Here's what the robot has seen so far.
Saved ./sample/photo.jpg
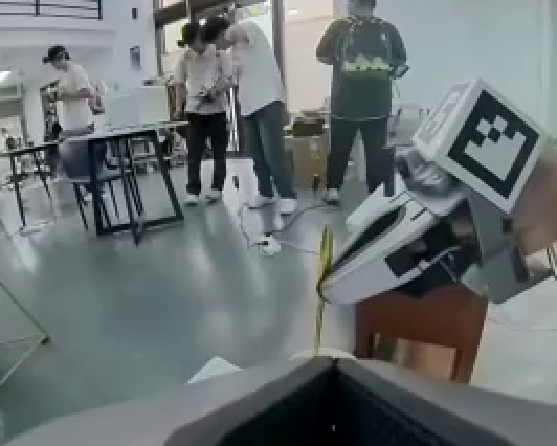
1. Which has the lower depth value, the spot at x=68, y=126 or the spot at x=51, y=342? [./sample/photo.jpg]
spot at x=51, y=342
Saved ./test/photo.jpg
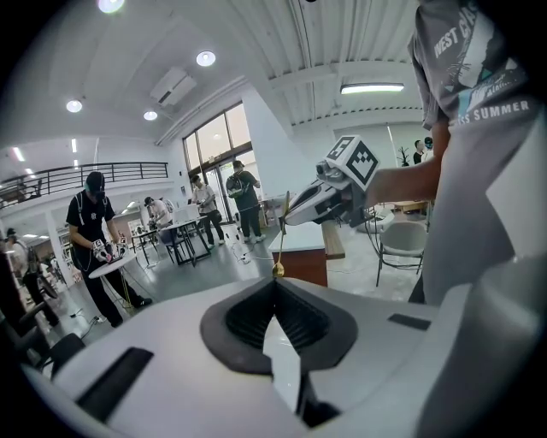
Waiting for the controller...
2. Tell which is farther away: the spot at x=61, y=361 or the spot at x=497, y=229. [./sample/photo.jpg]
spot at x=61, y=361
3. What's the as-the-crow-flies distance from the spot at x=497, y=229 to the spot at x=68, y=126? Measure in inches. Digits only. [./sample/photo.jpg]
144.1
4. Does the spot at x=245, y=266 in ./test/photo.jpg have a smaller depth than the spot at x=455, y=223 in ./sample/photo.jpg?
No.
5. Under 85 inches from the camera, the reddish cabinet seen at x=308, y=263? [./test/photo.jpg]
Yes.
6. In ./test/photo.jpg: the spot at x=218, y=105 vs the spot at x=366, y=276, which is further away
spot at x=218, y=105
